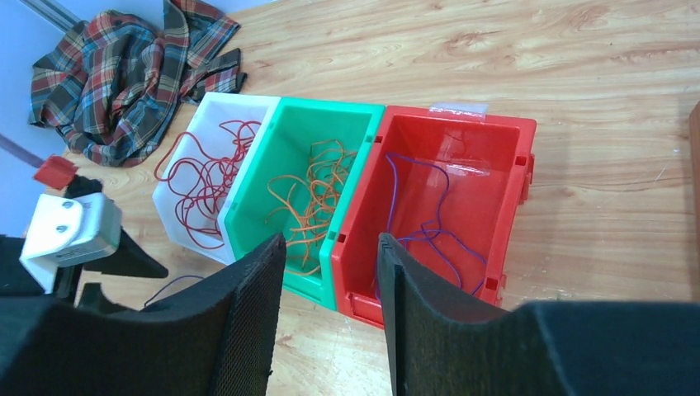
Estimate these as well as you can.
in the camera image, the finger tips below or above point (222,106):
below
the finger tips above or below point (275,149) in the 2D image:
below
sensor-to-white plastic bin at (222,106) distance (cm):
41.7
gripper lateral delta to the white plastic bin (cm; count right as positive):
-14.2
